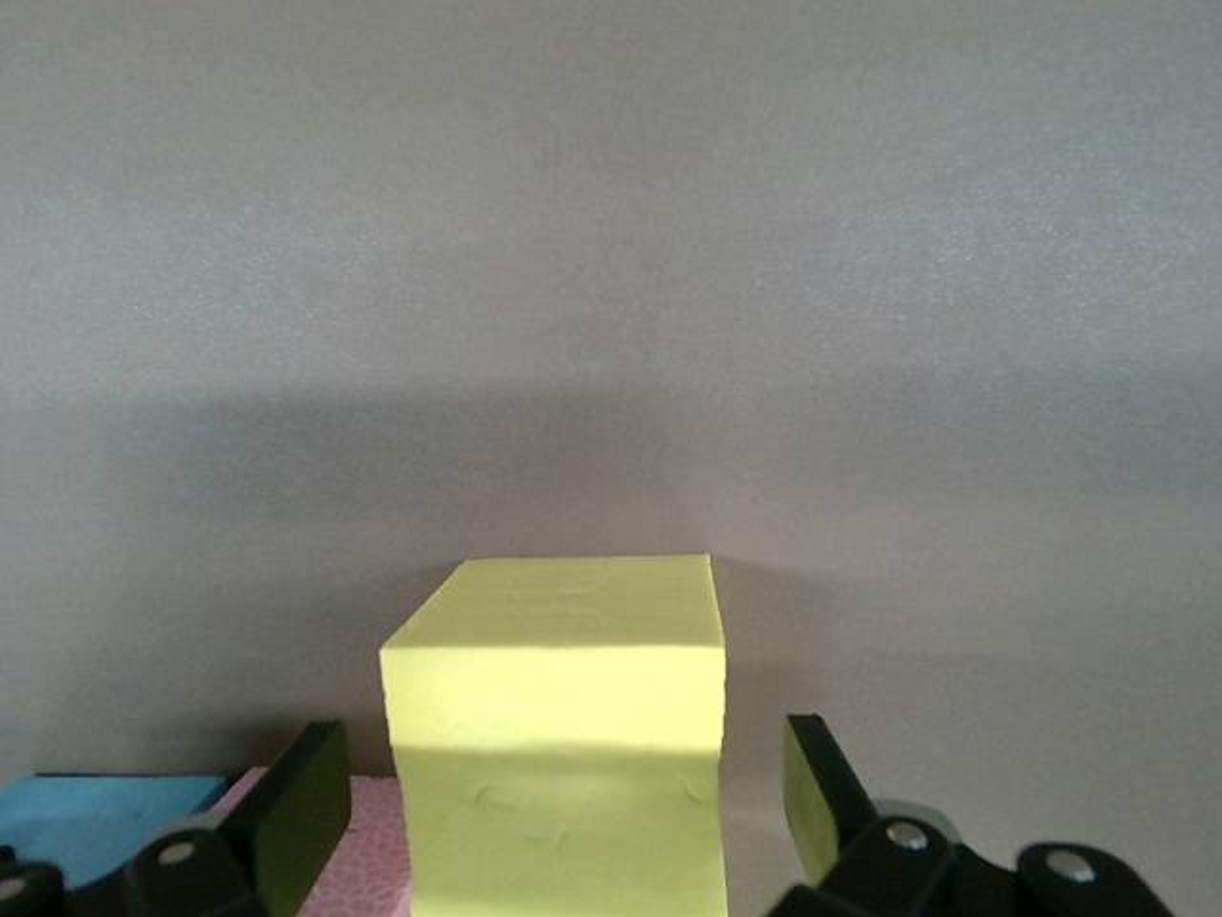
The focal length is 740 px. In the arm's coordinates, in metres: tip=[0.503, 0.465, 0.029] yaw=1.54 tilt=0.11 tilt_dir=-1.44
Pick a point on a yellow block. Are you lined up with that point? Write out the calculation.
Yellow block: pixel (560, 726)
Where the gripper would land: (566, 730)
Error right in the image: about 0.004 m
Error up in the image: about 0.018 m
Image right, in the arm's axes = (cos(yaw), sin(yaw)) = (cos(1.54), sin(1.54)) = (0.031, 1.000)
Image up, in the arm's axes = (-sin(yaw), cos(yaw)) = (-1.000, 0.031)
Move = error right * image right + error up * image up = 0.004 * (0.031, 1.000) + 0.018 * (-1.000, 0.031) = (-0.018, 0.005) m
New position = tip + move = (0.503, 0.465) + (-0.018, 0.005) = (0.485, 0.470) m
Distance to move = sqrt((-0.018)^2 + 0.005^2) = 0.019 m
Lined up (within 0.02 m)? 0.019 < 0.02, so yes
